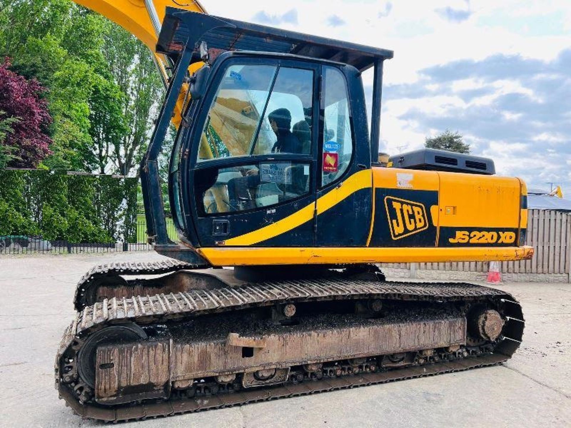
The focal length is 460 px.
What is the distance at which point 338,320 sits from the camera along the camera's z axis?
3.92 meters

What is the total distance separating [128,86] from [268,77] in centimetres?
3273

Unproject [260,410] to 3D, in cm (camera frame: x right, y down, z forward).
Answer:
(-18, 143, 331)

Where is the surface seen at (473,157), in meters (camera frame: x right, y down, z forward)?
(2.08, -0.63, 5.07)

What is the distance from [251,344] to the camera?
3.42 meters

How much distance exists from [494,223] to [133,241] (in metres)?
12.6

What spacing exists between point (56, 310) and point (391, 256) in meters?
4.79

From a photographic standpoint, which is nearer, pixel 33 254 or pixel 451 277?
pixel 451 277

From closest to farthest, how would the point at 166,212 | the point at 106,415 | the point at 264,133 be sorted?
the point at 106,415 → the point at 264,133 → the point at 166,212

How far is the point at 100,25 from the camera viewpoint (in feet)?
83.3

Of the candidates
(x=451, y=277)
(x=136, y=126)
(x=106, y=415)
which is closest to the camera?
(x=106, y=415)

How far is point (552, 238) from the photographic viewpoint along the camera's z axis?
10.2m

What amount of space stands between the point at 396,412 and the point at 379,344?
0.67 meters

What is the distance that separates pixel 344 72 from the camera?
12.9ft

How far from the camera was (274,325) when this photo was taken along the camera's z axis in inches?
146

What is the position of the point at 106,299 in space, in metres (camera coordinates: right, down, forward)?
(-1.38, 0.66, 3.54)

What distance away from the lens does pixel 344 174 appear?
3893mm

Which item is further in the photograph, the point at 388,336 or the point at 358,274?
the point at 358,274

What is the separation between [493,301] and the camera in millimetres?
4645

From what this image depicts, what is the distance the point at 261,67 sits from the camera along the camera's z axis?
12.0 ft

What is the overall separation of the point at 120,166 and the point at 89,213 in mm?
21810

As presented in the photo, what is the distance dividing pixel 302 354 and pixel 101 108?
30267mm

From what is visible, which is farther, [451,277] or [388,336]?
[451,277]
